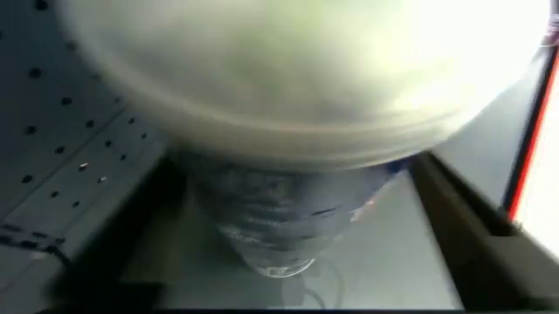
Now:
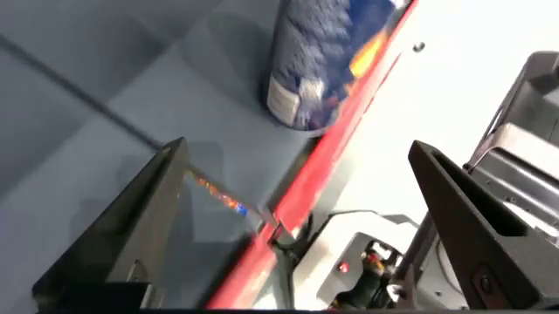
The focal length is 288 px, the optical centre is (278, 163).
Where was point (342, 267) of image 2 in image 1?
out of view
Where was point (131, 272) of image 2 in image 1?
on the gripper
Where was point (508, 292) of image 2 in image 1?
on the gripper
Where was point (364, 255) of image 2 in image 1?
out of view
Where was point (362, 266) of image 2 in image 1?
out of view
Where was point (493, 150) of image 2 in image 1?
out of view
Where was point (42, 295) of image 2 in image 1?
on the gripper
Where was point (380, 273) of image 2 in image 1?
out of view
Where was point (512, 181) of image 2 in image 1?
out of view
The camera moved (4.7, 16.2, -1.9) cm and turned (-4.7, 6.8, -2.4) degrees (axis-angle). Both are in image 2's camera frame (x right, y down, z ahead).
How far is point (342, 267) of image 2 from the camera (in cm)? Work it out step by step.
In image 1: out of view, so can't triangulate
Depth by eye ≈ 90.9 cm
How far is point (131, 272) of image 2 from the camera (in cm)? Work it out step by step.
In image 1: it moves with the camera, so can't triangulate
Depth by eye ≈ 7.6 cm
